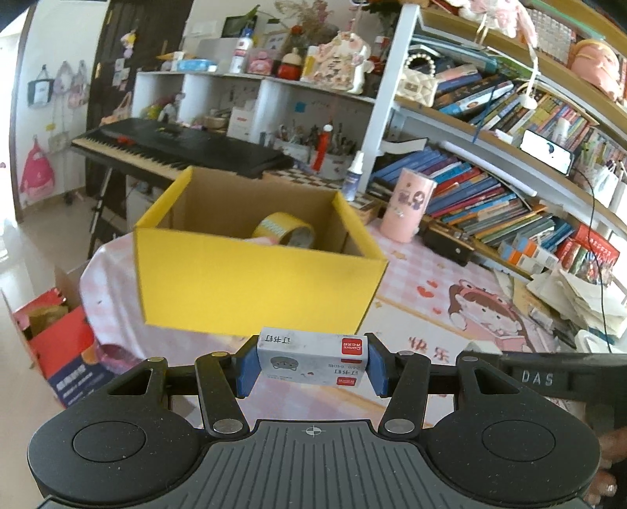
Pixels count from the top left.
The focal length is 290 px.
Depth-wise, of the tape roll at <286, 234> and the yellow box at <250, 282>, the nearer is the yellow box.
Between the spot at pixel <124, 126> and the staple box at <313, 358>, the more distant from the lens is the spot at pixel <124, 126>.
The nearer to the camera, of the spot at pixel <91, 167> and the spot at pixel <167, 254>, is the spot at pixel <167, 254>.
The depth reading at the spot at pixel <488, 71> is 53.8 centimeters.
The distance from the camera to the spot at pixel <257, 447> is 5.3 centimeters.
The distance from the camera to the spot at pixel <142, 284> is 24.2 centimeters.
